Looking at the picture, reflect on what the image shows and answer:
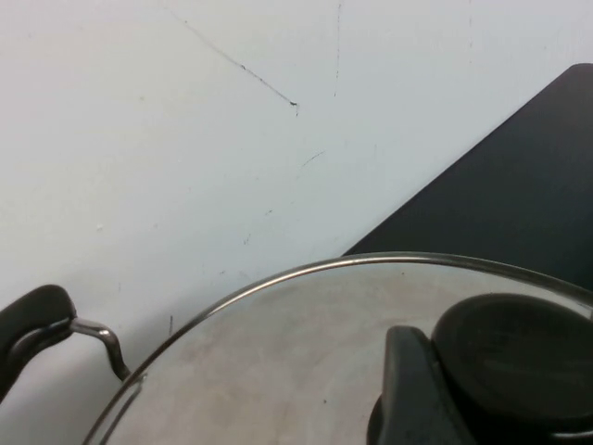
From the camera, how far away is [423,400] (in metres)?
0.083

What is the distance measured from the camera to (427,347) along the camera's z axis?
10.0cm

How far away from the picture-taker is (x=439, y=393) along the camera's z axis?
84 millimetres

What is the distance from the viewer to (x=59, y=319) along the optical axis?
209 mm

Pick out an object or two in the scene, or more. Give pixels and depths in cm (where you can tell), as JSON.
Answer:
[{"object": "knob", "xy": [523, 361]}, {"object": "pot handle", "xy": [32, 324], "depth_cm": 20.4}]

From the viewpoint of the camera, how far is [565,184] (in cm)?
52.3

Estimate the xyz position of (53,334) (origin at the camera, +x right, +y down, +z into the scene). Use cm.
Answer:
(-8.8, 3.8, 20.6)

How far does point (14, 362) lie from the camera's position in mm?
195

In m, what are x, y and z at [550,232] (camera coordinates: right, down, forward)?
(0.215, 0.002, 0.470)

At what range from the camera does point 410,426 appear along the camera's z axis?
0.076 m

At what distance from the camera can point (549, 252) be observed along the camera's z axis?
1.477 feet
